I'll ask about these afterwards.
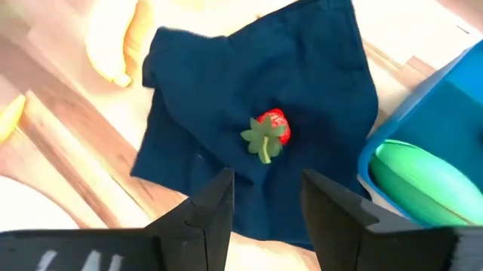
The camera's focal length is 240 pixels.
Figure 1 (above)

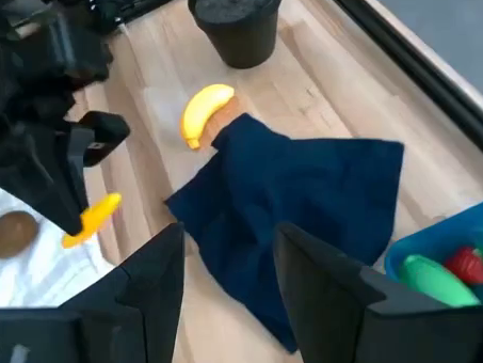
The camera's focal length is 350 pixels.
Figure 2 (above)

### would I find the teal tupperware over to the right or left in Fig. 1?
Right

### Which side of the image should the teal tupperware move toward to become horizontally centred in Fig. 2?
Left

